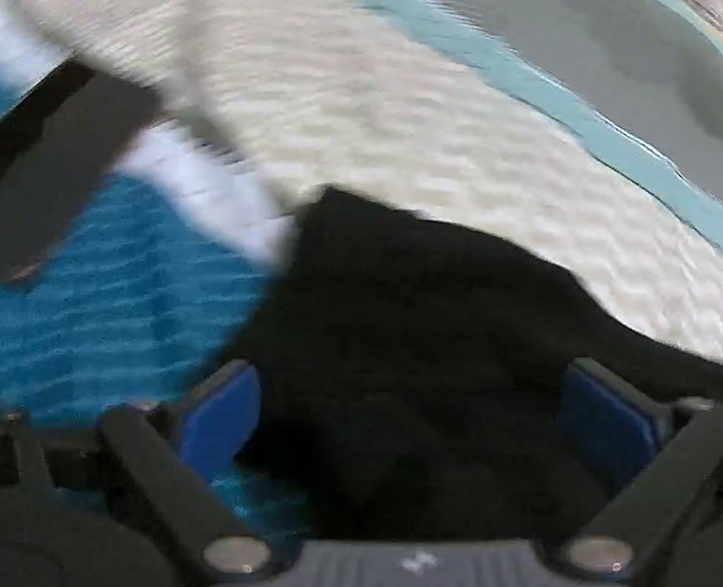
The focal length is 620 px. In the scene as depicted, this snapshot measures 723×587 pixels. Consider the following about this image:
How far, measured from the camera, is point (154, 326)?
236 millimetres

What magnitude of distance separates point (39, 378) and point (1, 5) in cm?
24.7

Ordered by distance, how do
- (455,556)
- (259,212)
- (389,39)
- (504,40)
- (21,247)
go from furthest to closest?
(504,40) > (389,39) > (259,212) > (21,247) > (455,556)

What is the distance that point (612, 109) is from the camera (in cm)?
55.3

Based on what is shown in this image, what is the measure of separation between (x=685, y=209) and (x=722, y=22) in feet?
1.446

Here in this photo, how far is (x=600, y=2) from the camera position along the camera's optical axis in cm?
61.3

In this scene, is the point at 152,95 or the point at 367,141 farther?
the point at 367,141

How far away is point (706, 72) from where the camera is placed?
24.02 inches

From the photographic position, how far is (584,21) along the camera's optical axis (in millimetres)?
610

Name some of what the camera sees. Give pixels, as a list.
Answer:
- pants (429, 322)

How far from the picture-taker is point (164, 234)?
10.17 inches

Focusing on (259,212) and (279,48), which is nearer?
(259,212)

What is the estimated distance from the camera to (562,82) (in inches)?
21.34

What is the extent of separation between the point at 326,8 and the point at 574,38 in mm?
301

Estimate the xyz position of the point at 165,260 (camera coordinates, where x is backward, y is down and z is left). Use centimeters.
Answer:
(-25.1, -1.2, 8.3)

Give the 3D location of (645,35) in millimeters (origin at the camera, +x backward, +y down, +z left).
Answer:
(-613, -295, -327)

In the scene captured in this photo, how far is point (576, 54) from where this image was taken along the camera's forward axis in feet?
1.931

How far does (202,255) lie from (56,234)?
6.5 cm
